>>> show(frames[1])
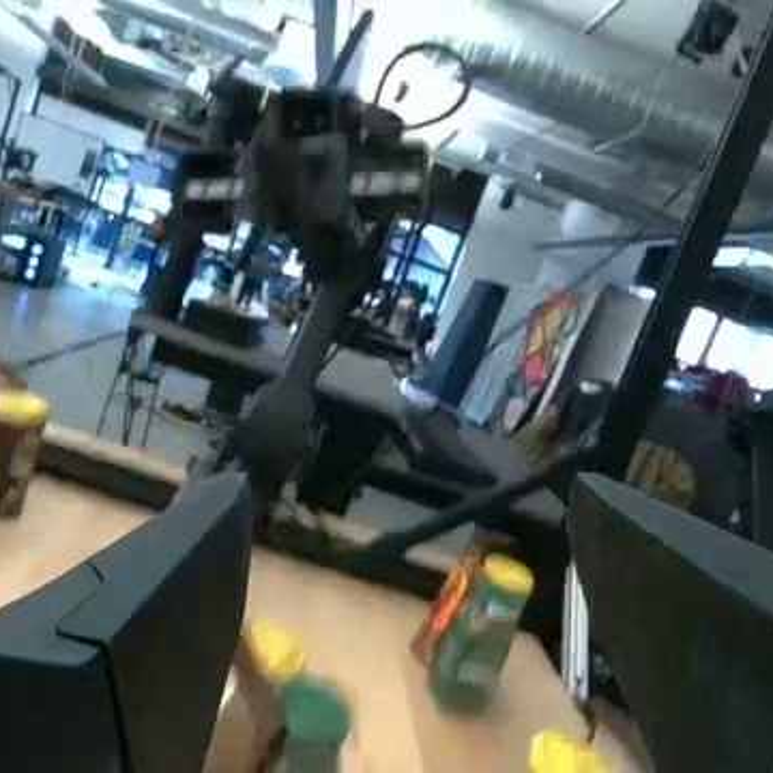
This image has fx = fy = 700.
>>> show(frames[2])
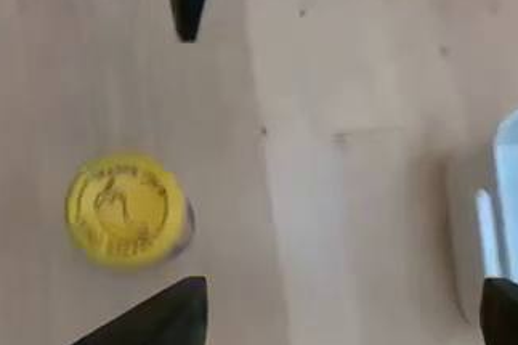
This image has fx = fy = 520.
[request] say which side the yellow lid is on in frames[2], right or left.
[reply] left
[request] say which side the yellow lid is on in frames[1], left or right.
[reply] right
